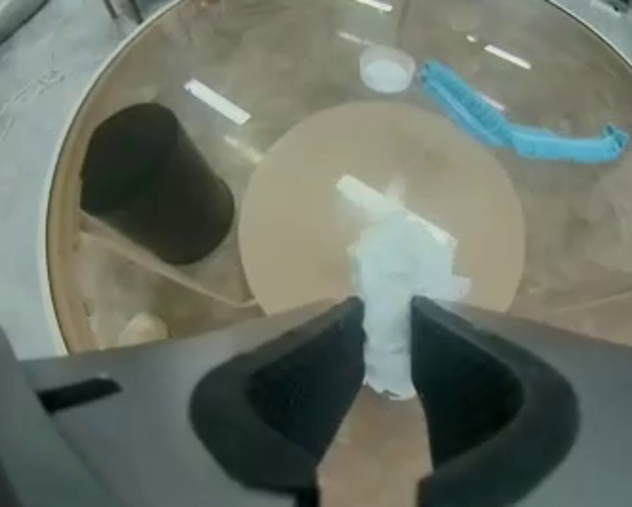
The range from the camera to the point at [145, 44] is 252 millimetres.
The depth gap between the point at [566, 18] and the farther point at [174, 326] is 420 millimetres.
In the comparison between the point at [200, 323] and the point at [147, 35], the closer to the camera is the point at [147, 35].
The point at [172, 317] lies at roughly 600 millimetres from the camera.
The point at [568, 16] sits 171 millimetres from the camera.
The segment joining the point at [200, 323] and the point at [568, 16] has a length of 779 millimetres.
